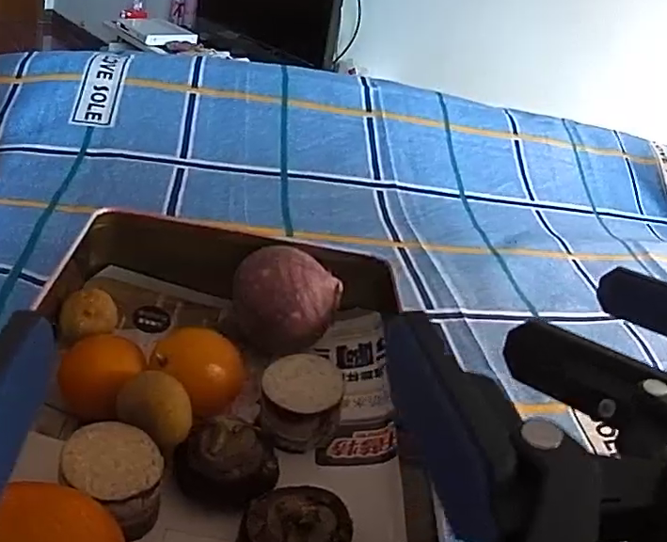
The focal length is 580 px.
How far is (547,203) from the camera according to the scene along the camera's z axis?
1.682 ft

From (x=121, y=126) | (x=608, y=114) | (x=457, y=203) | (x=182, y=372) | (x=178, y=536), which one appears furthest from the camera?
(x=608, y=114)

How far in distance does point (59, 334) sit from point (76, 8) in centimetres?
401.8

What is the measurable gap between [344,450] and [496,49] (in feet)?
4.830

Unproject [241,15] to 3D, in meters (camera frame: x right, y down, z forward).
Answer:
(-0.313, -0.911, 1.898)

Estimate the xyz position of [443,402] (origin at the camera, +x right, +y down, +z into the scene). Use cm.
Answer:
(1.9, 2.2, 9.5)

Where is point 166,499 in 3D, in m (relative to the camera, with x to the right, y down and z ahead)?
(-0.057, 0.086, 0.195)

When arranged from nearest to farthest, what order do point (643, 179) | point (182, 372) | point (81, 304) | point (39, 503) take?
point (39, 503)
point (182, 372)
point (81, 304)
point (643, 179)

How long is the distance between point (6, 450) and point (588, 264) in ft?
1.448

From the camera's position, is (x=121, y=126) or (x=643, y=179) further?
(x=643, y=179)

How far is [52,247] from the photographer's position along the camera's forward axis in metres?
0.299

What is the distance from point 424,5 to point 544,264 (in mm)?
1398

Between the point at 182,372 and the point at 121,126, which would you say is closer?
the point at 182,372

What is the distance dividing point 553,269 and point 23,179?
394mm

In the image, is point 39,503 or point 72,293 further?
point 72,293

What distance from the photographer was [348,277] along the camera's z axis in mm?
293

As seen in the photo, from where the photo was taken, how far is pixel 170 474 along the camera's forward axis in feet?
0.663

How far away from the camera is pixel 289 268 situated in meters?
0.254

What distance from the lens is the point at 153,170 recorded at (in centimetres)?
40.4

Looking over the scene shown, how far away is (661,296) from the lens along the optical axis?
19.1 cm

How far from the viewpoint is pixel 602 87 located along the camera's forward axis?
1292 mm

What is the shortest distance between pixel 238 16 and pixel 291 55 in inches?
13.00

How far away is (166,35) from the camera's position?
2.038 m
